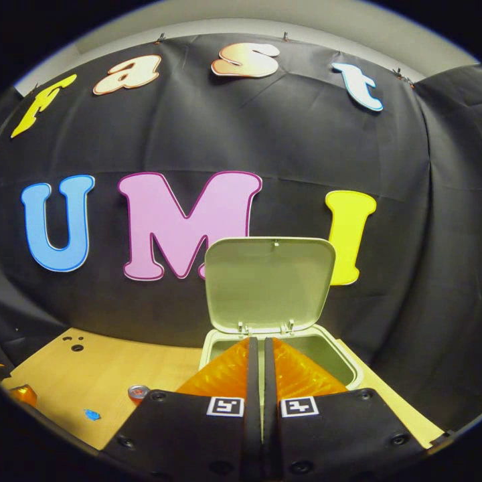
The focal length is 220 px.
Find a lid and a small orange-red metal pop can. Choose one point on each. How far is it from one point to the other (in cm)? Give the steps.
Lid: at (267, 272), depth ≈ 31.9 cm
Small orange-red metal pop can: at (139, 390), depth ≈ 31.6 cm
Difference across the image ≈ 41.9 cm
Depth difference = 31.9 - 31.6 = 0.3 cm
Total distance = √(difference across the image² + depth difference²) = √(41.9² + 0.3²) = 41.9 cm
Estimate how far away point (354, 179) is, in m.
0.507
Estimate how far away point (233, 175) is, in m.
0.463
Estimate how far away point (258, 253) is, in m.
0.308
